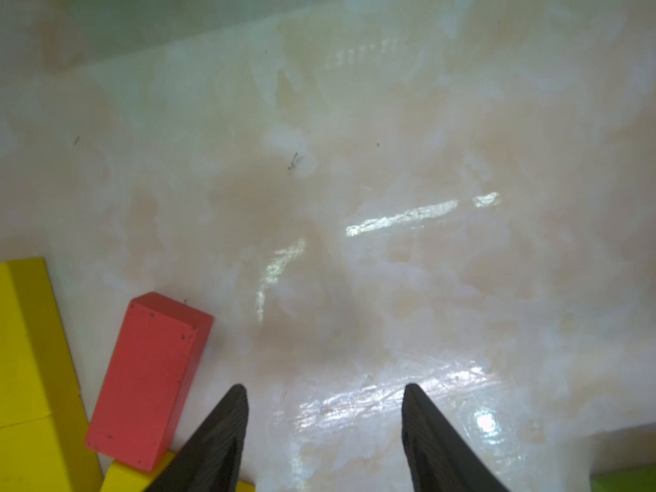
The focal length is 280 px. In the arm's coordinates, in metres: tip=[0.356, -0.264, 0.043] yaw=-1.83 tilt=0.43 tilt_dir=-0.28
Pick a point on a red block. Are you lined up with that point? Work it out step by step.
Red block: at (164, 333)
Spot straight below the gripper: (327, 357)
Gap right in the image ≈ -0.065 m
Gap up in the image ≈ 0.015 m
Image right, in the arm's axes = (cos(yaw), sin(yaw)) = (cos(-1.83), sin(-1.83)) = (-0.256, -0.967)
Image up, in the arm's axes = (-sin(yaw), cos(yaw)) = (0.967, -0.256)
Move = gap right × image right + gap up × image up = -0.065 × (-0.256, -0.967) + 0.015 × (0.967, -0.256) = (0.031, 0.059) m
Goal = tip + move = (0.356, -0.264) + (0.031, 0.059) = (0.387, -0.205) m
Length of the move = √(0.031² + 0.059²) = 0.067 m
Lined up (within 0.02 m)? 0.067 ≥ 0.02, so no
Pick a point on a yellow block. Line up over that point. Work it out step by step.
Yellow block: at (30, 366)
Spot straight below the gripper: (327, 357)
Gap right in the image ≈ -0.121 m
Gap up in the image ≈ 0.002 m
Image right, in the arm's axes = (cos(yaw), sin(yaw)) = (cos(-1.83), sin(-1.83)) = (-0.256, -0.967)
Image up, in the arm's axes = (-sin(yaw), cos(yaw)) = (0.967, -0.256)
Move = gap right × image right + gap up × image up = -0.121 × (-0.256, -0.967) + 0.002 × (0.967, -0.256) = (0.033, 0.116) m
Goal = tip + move = (0.356, -0.264) + (0.033, 0.116) = (0.389, -0.148) m
Length of the move = √(0.033² + 0.116²) = 0.121 m
Already lined up (within 0.02 m)? 0.121 ≥ 0.02, so no
